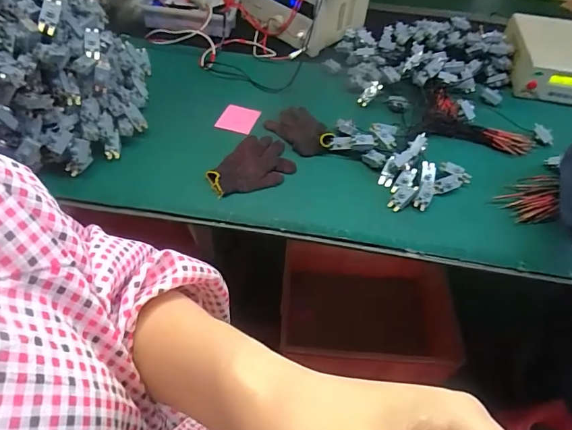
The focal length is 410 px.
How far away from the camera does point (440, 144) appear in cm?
94.2

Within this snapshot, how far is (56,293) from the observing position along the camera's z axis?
21.4 centimetres

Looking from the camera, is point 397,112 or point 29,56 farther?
point 397,112

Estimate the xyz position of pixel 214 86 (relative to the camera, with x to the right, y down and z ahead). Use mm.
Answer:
(-197, -358, 1094)

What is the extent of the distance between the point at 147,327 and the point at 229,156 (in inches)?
25.37

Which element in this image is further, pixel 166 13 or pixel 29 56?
pixel 166 13

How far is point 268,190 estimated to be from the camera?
2.723 feet

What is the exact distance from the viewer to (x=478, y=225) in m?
0.813

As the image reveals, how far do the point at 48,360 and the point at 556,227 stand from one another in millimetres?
900

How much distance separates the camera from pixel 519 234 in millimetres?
802

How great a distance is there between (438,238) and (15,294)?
727 mm

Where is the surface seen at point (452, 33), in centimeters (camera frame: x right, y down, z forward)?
(53.0, -58.1, 124.6)

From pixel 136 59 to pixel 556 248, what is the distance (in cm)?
101.9

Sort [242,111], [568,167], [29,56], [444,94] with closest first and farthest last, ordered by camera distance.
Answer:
[29,56] < [568,167] < [242,111] < [444,94]

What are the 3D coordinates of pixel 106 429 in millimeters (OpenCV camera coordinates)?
(-88, 104, 208)

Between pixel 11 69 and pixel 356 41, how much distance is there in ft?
2.795

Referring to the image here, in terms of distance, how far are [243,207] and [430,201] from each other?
377 mm

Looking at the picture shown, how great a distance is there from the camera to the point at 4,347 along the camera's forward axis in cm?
17.4

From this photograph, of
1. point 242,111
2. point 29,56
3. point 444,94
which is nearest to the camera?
point 29,56

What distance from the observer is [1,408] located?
0.552 feet

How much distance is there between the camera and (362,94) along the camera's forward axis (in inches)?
39.82

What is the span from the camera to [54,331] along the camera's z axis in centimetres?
20.3

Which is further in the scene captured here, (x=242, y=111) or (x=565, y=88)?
(x=565, y=88)
